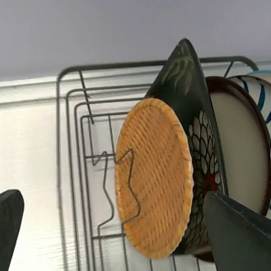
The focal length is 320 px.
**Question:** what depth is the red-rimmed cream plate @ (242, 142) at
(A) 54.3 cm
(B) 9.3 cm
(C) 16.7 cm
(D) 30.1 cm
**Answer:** D

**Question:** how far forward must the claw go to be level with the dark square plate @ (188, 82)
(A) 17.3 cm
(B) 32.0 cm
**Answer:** A

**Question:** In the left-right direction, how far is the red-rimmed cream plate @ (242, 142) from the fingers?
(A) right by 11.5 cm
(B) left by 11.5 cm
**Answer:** A

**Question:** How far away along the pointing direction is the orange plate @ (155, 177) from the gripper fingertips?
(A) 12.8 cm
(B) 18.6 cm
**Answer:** A

